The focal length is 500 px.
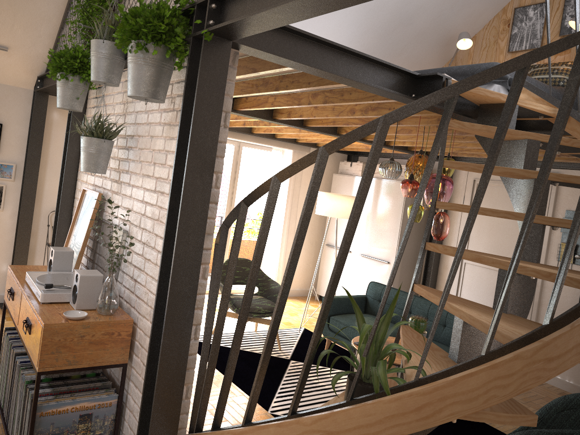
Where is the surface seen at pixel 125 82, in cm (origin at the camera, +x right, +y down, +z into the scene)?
(-105, -72, 319)

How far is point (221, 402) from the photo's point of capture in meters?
2.22

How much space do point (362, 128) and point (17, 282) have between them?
237cm

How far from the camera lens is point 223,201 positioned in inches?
286

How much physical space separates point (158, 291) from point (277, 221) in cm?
525

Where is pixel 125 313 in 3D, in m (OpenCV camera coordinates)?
(-0.88, 0.63, 2.68)

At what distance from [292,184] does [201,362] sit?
203 inches

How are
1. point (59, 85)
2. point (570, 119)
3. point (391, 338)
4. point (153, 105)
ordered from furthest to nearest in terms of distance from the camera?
point (391, 338)
point (59, 85)
point (570, 119)
point (153, 105)

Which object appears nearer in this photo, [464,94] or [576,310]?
[576,310]

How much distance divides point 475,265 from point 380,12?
10.9 ft

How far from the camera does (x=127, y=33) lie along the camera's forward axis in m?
2.21

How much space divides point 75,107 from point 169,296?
2.05 m

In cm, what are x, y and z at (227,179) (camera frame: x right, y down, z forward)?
(-91, -24, 726)

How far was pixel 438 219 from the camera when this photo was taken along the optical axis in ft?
13.1

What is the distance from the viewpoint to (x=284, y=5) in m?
1.63

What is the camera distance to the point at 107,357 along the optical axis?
8.34ft

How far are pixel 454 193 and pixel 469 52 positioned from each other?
1885 millimetres

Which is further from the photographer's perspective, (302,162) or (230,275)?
(230,275)

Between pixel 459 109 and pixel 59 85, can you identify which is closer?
pixel 459 109

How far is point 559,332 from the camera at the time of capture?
5.60 feet

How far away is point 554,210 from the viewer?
5.62 m

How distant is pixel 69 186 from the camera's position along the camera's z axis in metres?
3.93

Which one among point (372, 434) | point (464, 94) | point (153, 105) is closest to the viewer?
point (372, 434)
